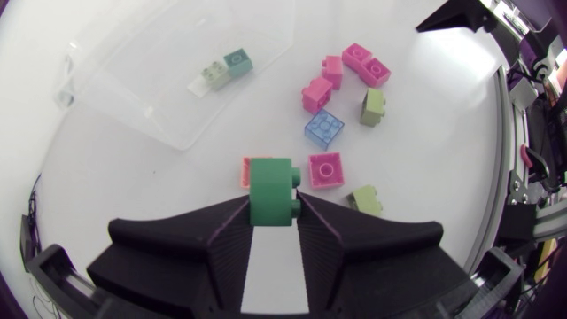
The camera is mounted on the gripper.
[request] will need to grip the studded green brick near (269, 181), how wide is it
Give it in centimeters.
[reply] 2.1 cm
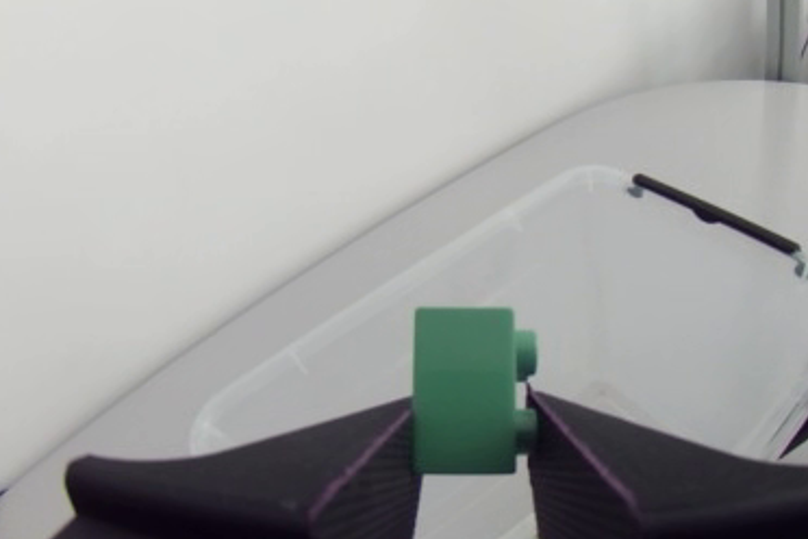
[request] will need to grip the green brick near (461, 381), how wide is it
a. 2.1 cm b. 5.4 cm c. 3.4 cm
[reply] a
